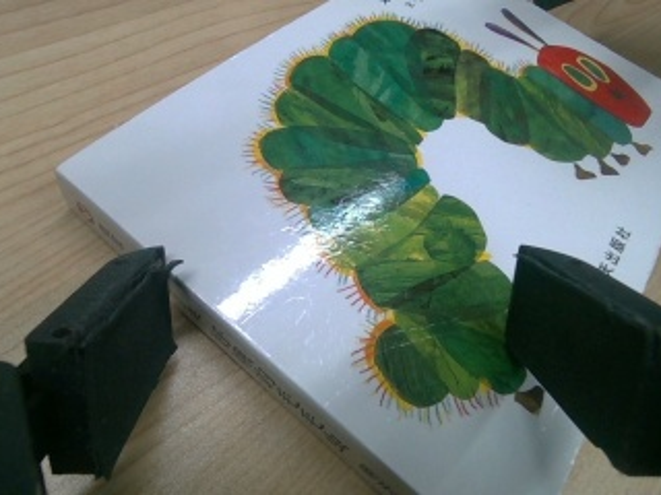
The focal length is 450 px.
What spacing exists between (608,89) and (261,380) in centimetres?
17.5

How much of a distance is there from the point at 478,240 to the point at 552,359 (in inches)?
1.37

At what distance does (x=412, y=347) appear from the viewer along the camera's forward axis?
0.092 metres

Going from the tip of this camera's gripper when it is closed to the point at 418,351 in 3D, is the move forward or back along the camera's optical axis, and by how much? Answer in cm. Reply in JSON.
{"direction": "back", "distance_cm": 2.2}

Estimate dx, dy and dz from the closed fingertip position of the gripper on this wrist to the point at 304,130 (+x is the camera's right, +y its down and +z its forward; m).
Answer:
(-0.007, -0.038, 0.005)

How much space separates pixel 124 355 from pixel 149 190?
0.041 metres

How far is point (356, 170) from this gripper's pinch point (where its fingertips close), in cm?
2.8

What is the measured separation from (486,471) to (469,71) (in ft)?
0.444

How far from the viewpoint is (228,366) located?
0.107 meters

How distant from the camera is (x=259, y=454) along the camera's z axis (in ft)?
0.323

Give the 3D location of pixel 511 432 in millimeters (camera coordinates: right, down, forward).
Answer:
(34, 35, 89)

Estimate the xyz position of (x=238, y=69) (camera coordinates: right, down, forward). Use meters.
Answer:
(-0.027, -0.052, 0.129)

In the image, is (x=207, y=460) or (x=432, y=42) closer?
(x=207, y=460)

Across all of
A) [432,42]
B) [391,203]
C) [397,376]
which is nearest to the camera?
[397,376]

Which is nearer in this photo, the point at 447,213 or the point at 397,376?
the point at 397,376

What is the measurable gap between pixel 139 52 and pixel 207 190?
3.53 inches

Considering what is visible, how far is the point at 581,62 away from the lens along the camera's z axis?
190 mm

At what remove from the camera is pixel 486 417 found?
0.089 m

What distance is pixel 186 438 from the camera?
0.316 feet

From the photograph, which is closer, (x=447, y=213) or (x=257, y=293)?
(x=257, y=293)

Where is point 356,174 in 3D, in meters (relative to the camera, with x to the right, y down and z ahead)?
(0.006, -0.018, 0.113)

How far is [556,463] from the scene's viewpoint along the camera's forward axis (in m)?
0.088

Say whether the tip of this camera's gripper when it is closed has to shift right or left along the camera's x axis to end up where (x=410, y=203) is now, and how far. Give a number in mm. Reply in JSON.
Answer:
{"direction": "right", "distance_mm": 20}

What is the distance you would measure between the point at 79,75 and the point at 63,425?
12.6cm

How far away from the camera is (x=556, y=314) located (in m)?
0.082

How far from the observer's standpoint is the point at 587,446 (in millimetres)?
119

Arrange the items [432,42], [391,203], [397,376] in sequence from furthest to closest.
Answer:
1. [432,42]
2. [391,203]
3. [397,376]
